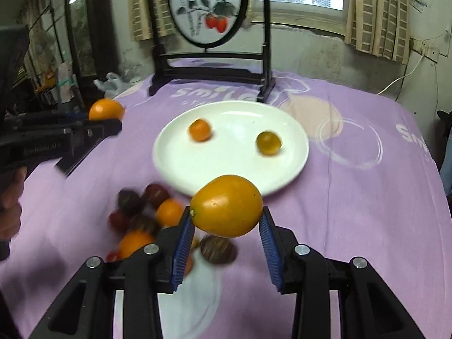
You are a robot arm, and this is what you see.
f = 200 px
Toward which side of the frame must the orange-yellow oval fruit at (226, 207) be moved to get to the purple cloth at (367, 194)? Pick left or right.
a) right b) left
a) right
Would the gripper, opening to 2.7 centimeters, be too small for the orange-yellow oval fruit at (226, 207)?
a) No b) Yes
b) Yes
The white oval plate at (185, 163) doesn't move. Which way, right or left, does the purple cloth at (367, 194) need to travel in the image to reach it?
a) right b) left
b) left
